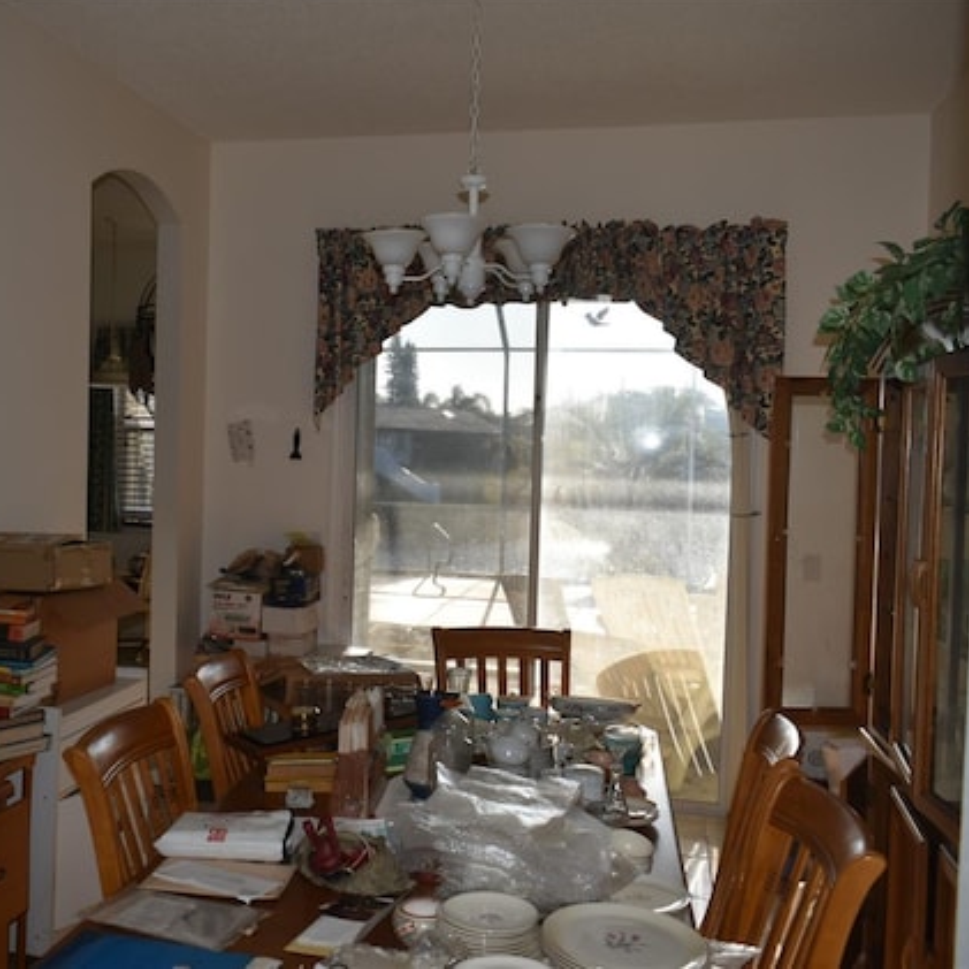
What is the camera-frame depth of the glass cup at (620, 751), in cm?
250.6
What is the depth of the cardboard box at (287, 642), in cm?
455.9
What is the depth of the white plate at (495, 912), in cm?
158.5
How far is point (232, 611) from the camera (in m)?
4.55
